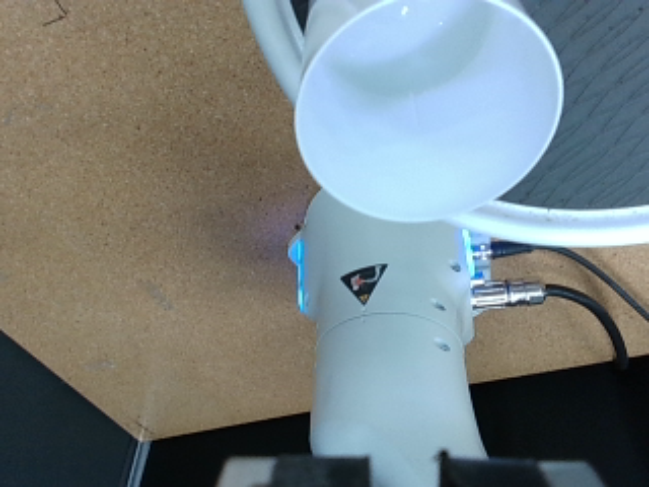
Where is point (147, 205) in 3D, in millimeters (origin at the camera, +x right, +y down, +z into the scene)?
(-167, -32, 552)

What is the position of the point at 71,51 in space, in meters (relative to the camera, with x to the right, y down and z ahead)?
(-0.188, -0.136, 0.446)

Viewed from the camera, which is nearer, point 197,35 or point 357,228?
point 197,35

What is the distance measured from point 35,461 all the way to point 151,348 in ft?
0.59

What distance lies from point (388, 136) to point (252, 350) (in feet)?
1.72

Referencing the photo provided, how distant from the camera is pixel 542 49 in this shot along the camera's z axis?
160 millimetres

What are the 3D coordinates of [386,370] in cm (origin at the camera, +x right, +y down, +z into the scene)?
(3.3, 8.2, 39.5)

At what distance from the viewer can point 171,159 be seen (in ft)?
1.69

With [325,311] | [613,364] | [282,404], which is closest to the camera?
[325,311]

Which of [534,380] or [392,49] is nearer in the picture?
[392,49]

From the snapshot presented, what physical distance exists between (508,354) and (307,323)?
228 mm

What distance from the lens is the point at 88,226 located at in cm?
57.2

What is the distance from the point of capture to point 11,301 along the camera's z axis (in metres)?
0.66

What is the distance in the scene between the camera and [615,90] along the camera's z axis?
257 millimetres

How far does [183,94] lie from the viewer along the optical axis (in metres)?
0.47

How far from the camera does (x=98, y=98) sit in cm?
47.3

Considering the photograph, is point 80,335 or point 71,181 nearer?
point 71,181

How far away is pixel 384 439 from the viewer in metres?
0.37

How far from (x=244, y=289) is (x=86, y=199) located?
17.3 centimetres

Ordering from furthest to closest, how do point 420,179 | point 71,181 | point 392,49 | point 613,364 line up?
point 613,364, point 71,181, point 392,49, point 420,179

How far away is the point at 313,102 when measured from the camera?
0.636ft

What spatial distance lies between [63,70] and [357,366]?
0.30m

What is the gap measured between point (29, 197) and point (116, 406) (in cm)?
36.3
